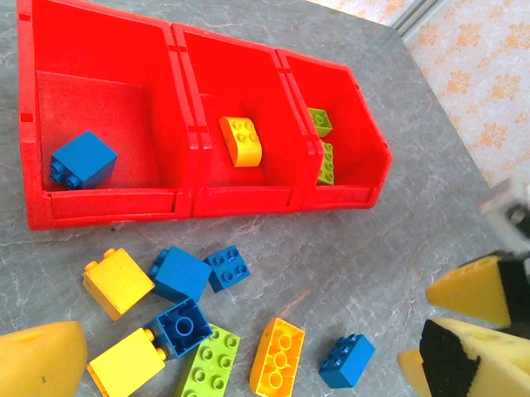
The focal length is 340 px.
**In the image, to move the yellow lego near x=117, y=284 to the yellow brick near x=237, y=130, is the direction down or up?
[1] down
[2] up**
[2] up

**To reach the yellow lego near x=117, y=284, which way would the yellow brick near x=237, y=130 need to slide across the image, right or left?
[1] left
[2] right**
[1] left

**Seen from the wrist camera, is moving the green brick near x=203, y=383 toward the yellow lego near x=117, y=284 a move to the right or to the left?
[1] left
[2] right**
[1] left

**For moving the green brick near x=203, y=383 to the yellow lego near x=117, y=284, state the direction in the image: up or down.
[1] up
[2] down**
[1] up

